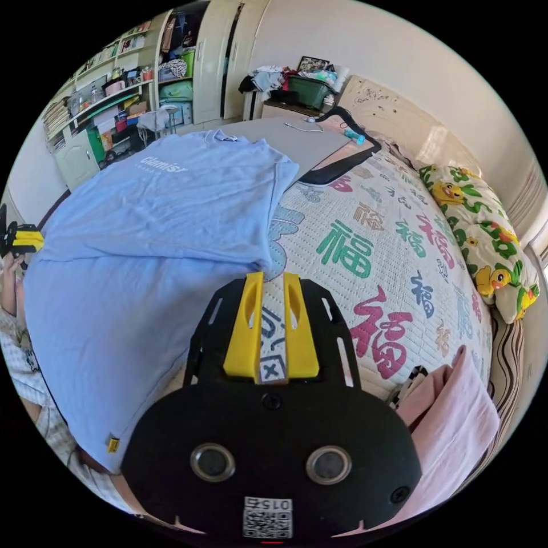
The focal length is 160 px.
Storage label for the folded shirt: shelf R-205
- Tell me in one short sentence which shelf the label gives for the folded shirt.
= The label gives shelf R-205 for the folded shirt.
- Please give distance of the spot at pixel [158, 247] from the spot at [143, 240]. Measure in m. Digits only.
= 0.032
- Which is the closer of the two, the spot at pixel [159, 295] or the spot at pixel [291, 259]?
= spot at pixel [159, 295]
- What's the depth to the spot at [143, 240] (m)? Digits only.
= 0.162
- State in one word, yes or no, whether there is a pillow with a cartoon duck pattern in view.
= Yes
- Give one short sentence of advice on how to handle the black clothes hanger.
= Grip the hanger firmly by one of its arms and lift it without snagging the nearby fabric.
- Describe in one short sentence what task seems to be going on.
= Someone seems to be using grippers to lay out or fold a blue shirt on a bed.
